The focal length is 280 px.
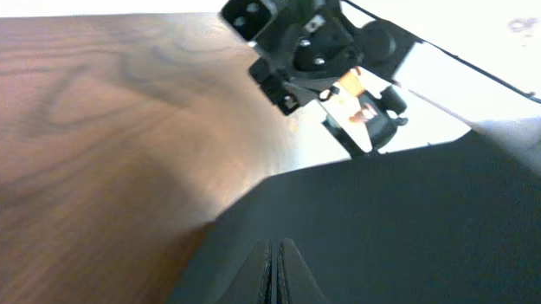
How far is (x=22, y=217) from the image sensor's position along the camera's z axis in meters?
0.18

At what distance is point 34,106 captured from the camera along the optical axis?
23.5 centimetres

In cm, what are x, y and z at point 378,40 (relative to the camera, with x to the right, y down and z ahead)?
(11.9, -12.3, 30.8)

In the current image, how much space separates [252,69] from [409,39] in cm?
17.6

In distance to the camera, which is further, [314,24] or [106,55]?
[106,55]

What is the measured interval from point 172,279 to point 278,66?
8.24 inches

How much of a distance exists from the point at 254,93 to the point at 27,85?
1.436 feet

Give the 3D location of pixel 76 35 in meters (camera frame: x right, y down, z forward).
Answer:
(-0.223, -0.134, 0.322)

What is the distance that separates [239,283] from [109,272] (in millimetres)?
185

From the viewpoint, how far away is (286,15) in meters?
0.27

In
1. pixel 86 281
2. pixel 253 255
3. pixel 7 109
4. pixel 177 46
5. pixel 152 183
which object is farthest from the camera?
pixel 177 46

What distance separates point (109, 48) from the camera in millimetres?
353

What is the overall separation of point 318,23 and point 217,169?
0.21 m

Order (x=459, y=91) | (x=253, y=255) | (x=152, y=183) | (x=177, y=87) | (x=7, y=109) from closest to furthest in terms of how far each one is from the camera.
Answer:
(x=253, y=255)
(x=7, y=109)
(x=152, y=183)
(x=459, y=91)
(x=177, y=87)

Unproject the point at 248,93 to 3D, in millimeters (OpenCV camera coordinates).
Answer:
(-47, -126, 614)

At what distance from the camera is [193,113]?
405 mm

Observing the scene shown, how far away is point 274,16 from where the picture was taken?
0.27 metres

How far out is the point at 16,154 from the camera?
20.3 centimetres

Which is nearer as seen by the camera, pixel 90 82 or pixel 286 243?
pixel 286 243

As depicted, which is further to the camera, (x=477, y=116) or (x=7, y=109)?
(x=477, y=116)

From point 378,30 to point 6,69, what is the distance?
0.35m

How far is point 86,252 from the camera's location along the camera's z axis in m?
0.20

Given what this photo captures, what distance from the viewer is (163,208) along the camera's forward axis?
269 millimetres
